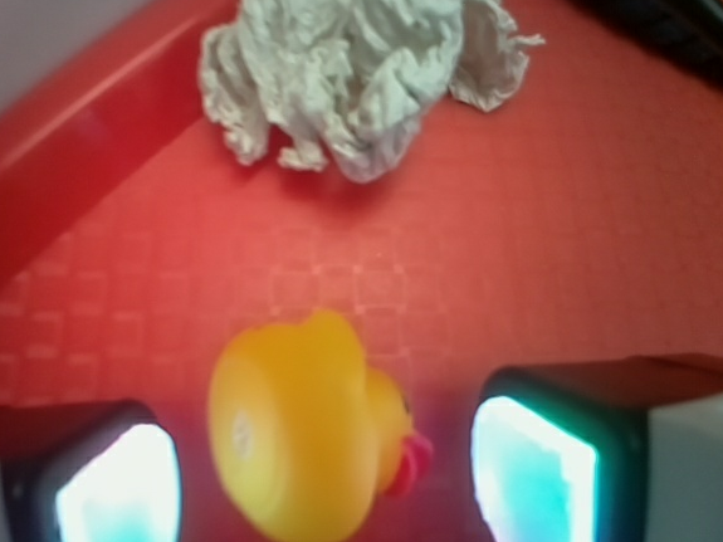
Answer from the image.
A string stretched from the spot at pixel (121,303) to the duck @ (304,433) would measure five centimetres.
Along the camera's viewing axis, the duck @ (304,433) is five centimetres out.
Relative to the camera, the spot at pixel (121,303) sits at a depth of seven centimetres.
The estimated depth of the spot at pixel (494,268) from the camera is nine centimetres.
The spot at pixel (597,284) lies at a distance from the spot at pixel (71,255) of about eleven centimetres.
